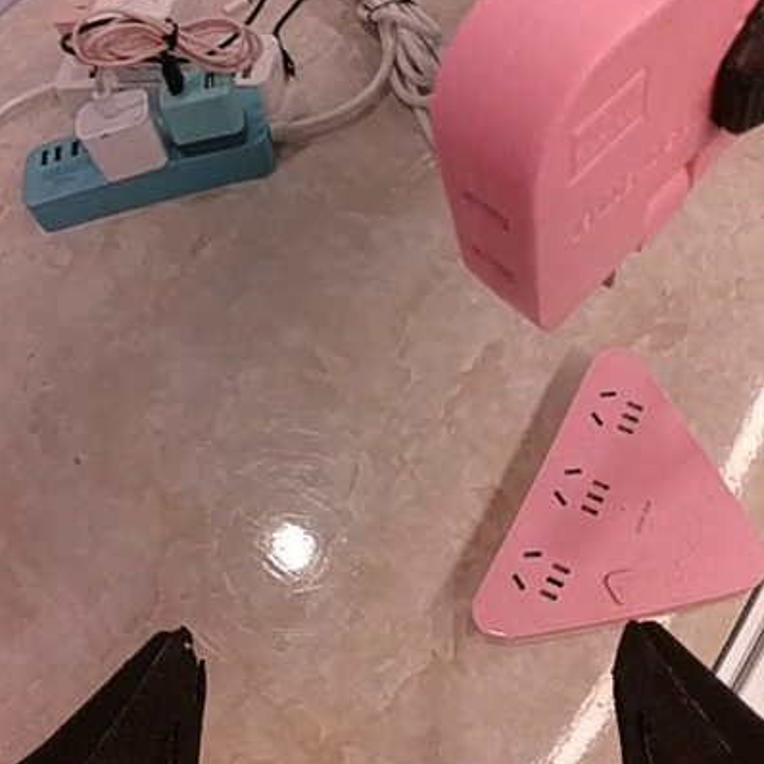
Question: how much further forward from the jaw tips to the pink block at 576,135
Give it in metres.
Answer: approx. 0.006 m

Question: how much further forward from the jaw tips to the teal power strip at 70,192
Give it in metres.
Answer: approx. 0.303 m

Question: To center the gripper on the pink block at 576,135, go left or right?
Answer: right

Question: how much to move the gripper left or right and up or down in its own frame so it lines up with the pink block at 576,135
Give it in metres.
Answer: 0.017 m to the right, 0.076 m up

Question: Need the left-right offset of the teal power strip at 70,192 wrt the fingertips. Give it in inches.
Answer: 7.6 in to the left

